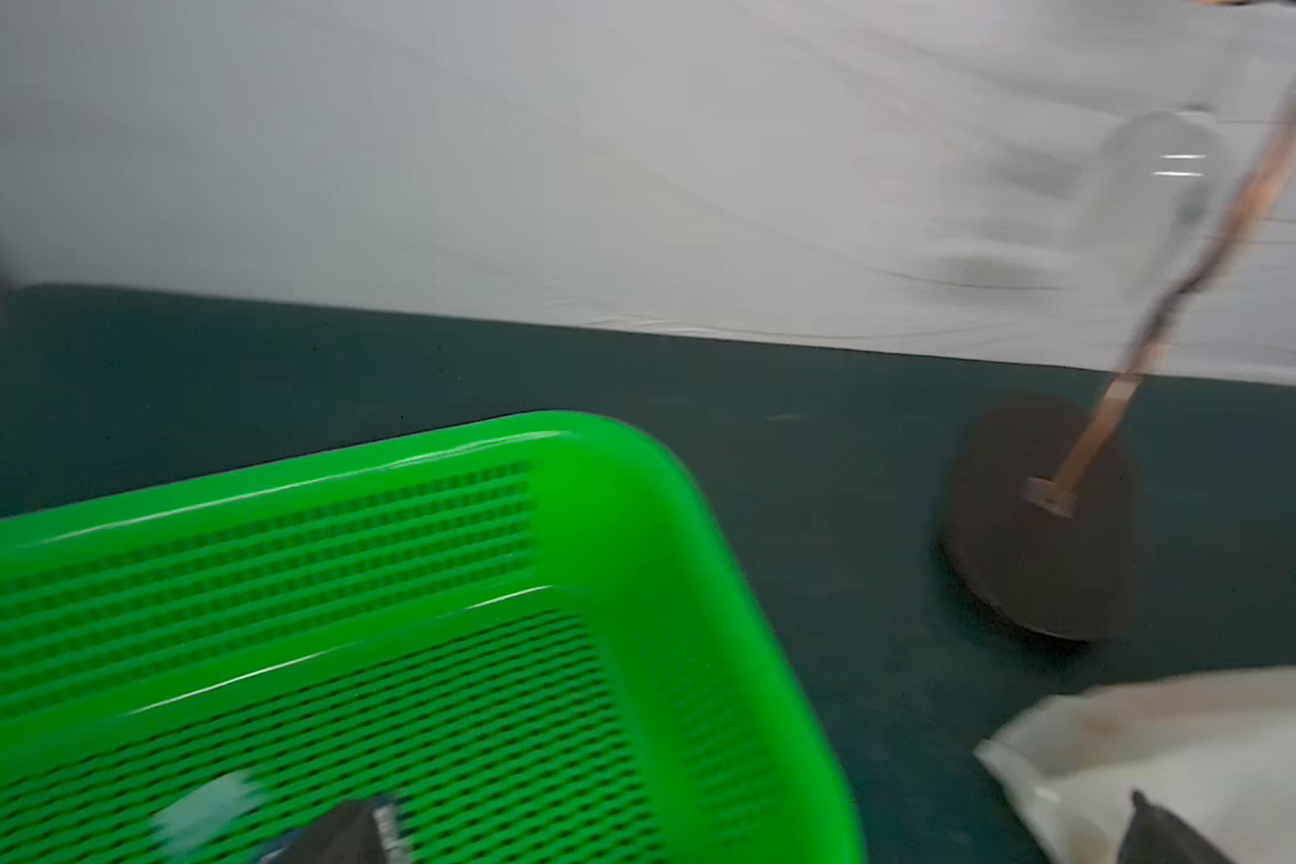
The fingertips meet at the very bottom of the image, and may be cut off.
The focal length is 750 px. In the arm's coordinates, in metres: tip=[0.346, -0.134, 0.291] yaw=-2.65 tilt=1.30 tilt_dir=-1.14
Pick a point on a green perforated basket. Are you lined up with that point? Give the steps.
Green perforated basket: pixel (766, 663)
Going straight down, the gripper lands: below the picture
Gap right in the picture ≈ 0.042 m
Gap up in the picture ≈ 0.121 m
Picture right, in the arm's axes = (cos(yaw), sin(yaw)) = (cos(-2.65), sin(-2.65)) = (-0.882, -0.472)
Picture up, in the arm's axes = (-sin(yaw), cos(yaw)) = (0.472, -0.882)
Move = gap right * picture right + gap up * picture up = 0.042 * (-0.882, -0.472) + 0.121 * (0.472, -0.882) = (0.020, -0.127) m
Goal = tip + move = (0.346, -0.134) + (0.020, -0.127) = (0.366, -0.261) m
Distance to move = sqrt(0.020^2 + (-0.127)^2) = 0.129 m
Lined up (within 0.02 m)? 0.129 >= 0.02, so no
